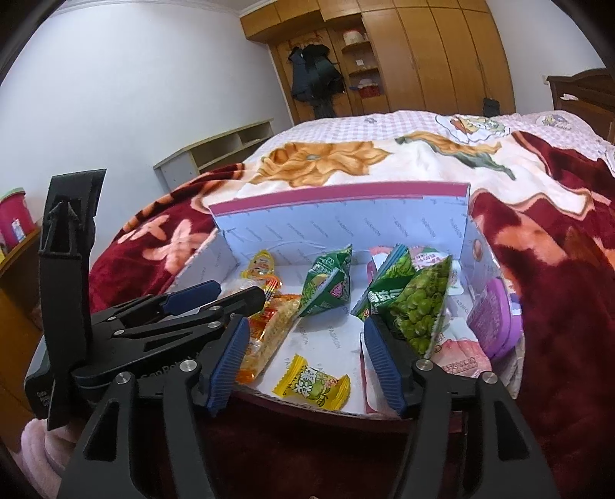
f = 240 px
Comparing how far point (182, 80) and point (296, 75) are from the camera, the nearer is point (182, 80).
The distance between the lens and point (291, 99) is 2.9 m.
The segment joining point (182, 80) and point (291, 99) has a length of 1.9 m.
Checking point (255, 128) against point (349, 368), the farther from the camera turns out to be point (255, 128).
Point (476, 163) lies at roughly 0.4 m from the camera.
